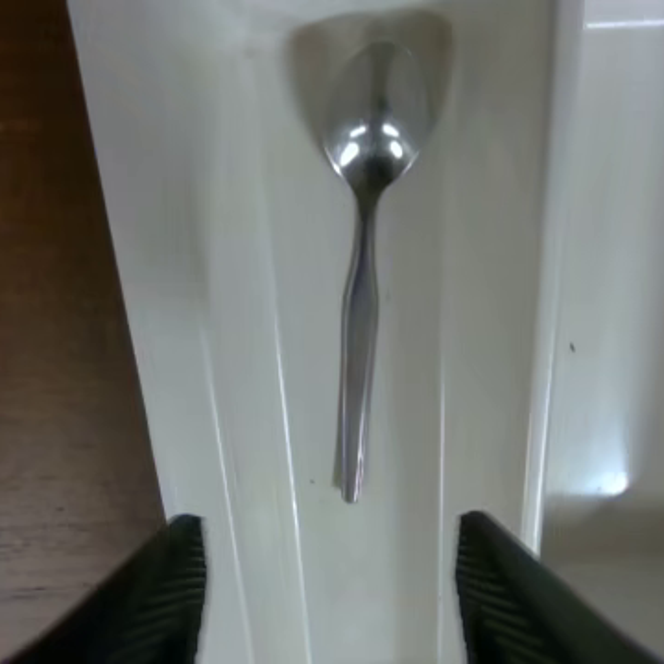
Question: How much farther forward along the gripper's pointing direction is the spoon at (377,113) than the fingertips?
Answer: 8.4 centimetres

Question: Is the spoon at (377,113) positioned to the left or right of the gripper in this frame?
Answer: right

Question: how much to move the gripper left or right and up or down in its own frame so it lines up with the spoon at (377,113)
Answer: 1.1 centimetres right / 5.6 centimetres up

